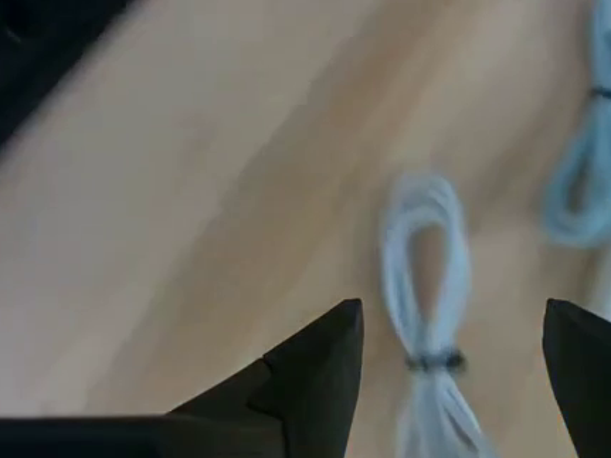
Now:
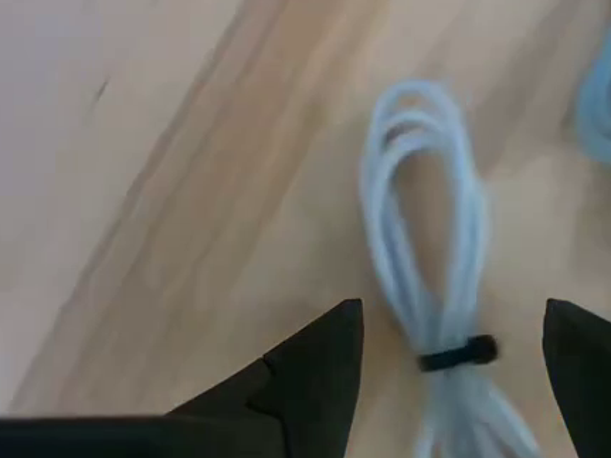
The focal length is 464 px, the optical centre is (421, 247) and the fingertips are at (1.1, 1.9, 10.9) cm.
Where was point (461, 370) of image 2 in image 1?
[437, 372]
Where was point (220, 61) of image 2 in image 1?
[284, 135]
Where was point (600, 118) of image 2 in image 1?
[555, 213]
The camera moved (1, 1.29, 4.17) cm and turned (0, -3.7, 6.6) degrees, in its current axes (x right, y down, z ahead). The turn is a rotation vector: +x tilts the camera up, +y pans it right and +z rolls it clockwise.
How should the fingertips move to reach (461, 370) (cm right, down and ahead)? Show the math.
In image 1: (437, 372)
Lens distortion: small
Corrected for the turn = (437, 372) rotated by (0, 3.7, -6.6) degrees = (481, 368)
Disparity in x = 481 − 461 = 20 px
Pixels from centre = 481 − 421 = 60 px
Depth = (focal length × move right − pixels from centre × move ahead) / disparity = (464 × 1 − 60 × 4.17) / 20 = (464 − 250.2) / 20 = 213.8 / 20 = 10.7 cm
Right of the camera = (x − centre x) × depth / focal length = (461 − 421) × 10.7 / 464 = 0.9 cm
Down from the camera = (y − centre y) × depth / focal length = (370 − 247) × 10.7 / 464 = 2.8 cm
From the fingertips = (right, down, depth) − fingertips = (0.9, 2.8, 10.7) − (1.1, 1.9, 10.9) = (-0.2, 0.9, -0.2) cm
Between the fingers? yes
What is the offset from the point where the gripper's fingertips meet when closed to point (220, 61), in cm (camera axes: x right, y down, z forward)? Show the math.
In image 1: (284, 135)
Lens distortion: small
Corrected for the turn = (284, 135) rotated by (0, 3.7, -6.6) degrees = (304, 151)
Disparity in y = 151 − 61 = 90 px
Pixels from centre = 151 − 247 = -96 px
Depth = (focal length × move down − pixels from centre × move ahead) / disparity = (464 × 1.29 − (-96) × 4.17) / 90 = (598.56 − (-400.32)) / 90 = 998.88 / 90 = 11.1 cm
Right of the camera = (x − centre x) × depth / focal length = (220 − 421) × 11.1 / 464 = -4.8 cm
Down from the camera = (y − centre y) × depth / focal length = (61 − 247) × 11.1 / 464 = -4.4 cm
From the fingertips = (right, down, depth) − fingertips = (-4.8, -4.4, 11.1) − (1.1, 1.9, 10.9) = (-5.9, -6.3, 0.2) cm
Between the fingers? no
